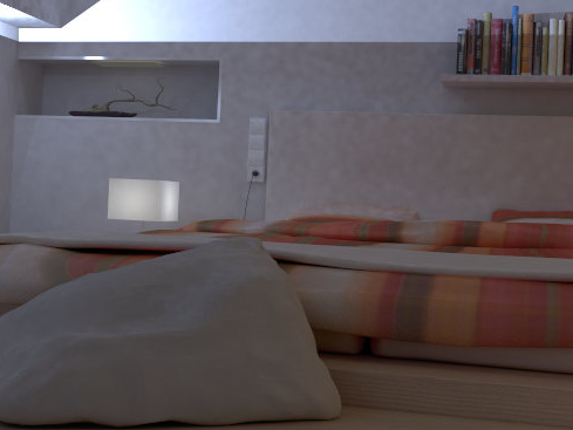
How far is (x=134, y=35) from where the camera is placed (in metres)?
4.80

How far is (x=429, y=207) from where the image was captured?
442 cm

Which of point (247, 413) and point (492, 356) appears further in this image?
point (492, 356)

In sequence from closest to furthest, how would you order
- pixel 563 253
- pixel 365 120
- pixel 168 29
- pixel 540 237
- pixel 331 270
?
pixel 331 270
pixel 563 253
pixel 540 237
pixel 365 120
pixel 168 29

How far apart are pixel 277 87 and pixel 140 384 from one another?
344 centimetres

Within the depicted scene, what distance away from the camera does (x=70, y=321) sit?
1.44 meters

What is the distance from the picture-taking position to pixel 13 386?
4.18 ft

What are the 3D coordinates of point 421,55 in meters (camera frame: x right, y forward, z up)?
(0.58, 4.53, 0.69)

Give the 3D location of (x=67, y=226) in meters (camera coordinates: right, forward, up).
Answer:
(-1.04, 4.87, -0.06)

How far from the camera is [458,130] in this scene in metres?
4.40

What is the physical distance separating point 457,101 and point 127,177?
153 centimetres

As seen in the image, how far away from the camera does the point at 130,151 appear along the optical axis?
4.80 meters

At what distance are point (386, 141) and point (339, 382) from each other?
2989mm

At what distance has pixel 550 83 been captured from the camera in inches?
167

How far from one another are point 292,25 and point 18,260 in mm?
3047

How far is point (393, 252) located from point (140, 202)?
2.31 m

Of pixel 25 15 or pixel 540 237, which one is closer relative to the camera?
pixel 540 237

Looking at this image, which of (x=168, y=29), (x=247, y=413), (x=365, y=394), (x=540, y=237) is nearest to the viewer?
(x=247, y=413)

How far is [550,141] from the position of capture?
14.2ft

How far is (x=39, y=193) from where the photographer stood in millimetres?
4897

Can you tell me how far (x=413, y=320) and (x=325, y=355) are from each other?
0.52 feet

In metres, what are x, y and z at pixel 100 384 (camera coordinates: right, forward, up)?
(-0.23, 1.30, -0.21)

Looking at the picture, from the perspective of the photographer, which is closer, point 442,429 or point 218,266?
point 442,429
